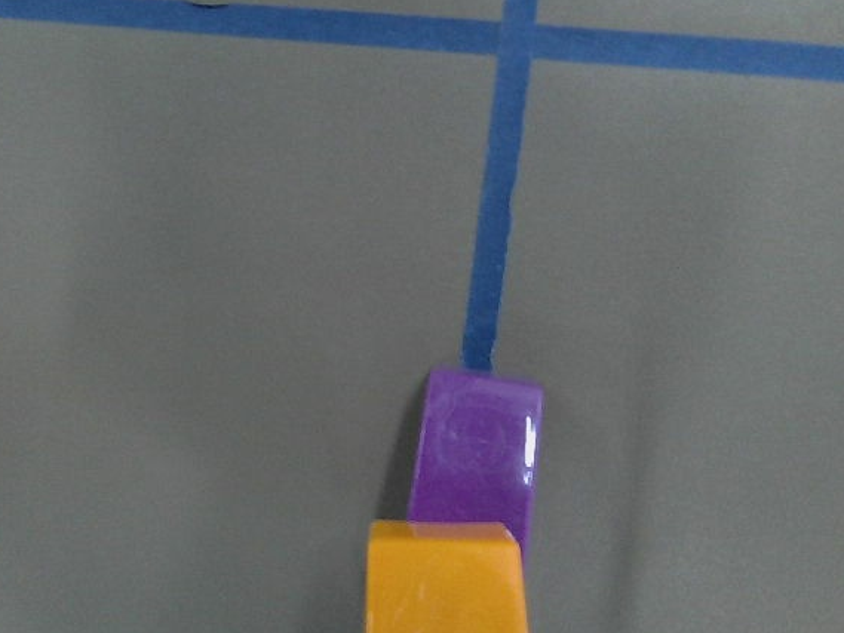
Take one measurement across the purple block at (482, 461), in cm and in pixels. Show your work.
True size ≈ 3.2 cm
Edge pixels: (419, 452), (535, 470)
Apparent size = √((535 - 419)² + (470 - 452)²) = 117 px
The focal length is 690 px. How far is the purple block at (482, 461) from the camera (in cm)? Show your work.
Distance from the camera = focal length · true size / apparent size = 690 · 3.2 / 117 = 18.9 cm
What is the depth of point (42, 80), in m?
0.221
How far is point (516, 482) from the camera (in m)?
0.189
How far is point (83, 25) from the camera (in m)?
0.219
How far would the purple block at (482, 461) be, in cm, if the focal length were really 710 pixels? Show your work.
Distance from the camera = focal length · true size / apparent size = 710 · 3.2 / 117 = 19.4 cm
